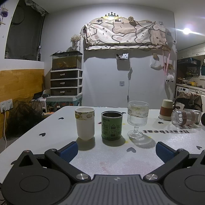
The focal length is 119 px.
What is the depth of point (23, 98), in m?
0.92
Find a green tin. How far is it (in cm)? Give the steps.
Location: (111, 125)
Opposite edges: (101, 125), (122, 125)
Apparent size = 122 - 101 = 21 px
True size ≈ 6.9 cm
Distance from the camera = focal length × true size / apparent size = 119 × 6.9 / 21 = 39.1 cm
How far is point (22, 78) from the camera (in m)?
0.87
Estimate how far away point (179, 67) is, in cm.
310.8
